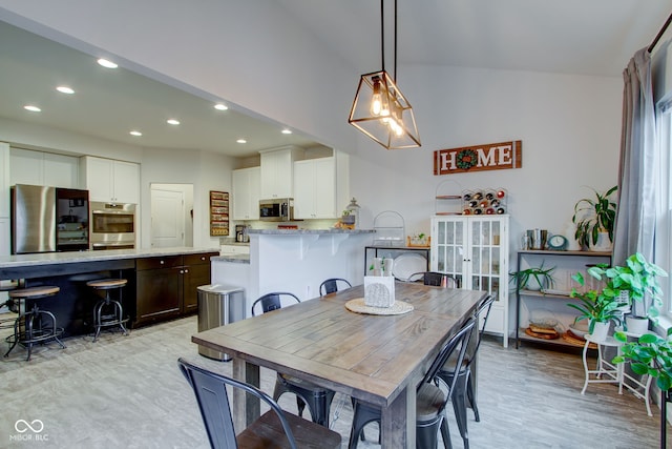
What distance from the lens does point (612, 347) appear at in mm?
2771

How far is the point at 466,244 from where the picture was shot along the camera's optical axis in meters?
3.76

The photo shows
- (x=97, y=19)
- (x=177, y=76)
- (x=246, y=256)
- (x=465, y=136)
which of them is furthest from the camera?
(x=465, y=136)

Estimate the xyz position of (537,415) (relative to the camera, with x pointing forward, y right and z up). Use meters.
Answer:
(2.25, 1.40, -1.33)

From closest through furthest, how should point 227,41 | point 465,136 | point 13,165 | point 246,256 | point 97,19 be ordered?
point 97,19 < point 227,41 < point 246,256 < point 465,136 < point 13,165

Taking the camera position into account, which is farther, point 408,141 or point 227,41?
point 408,141

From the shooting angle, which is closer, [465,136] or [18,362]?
[18,362]

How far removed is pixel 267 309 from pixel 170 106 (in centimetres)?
307

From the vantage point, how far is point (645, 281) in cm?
215

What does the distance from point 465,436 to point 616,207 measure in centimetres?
232

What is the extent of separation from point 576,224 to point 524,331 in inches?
51.3

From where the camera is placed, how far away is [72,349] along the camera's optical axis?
3391 millimetres

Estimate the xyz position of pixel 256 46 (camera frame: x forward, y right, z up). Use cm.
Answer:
(297, -73, 163)

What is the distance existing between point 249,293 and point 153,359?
1094mm

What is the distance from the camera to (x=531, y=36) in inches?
114

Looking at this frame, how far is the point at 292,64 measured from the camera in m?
3.42

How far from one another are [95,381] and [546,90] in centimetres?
527

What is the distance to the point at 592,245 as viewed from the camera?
3.32 meters

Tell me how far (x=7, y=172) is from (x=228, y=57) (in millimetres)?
4317

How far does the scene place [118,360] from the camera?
3125 mm

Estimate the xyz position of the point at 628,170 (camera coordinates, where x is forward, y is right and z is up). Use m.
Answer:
(2.58, 2.33, 0.43)

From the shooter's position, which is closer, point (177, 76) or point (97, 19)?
point (97, 19)

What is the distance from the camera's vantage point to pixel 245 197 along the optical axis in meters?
6.68
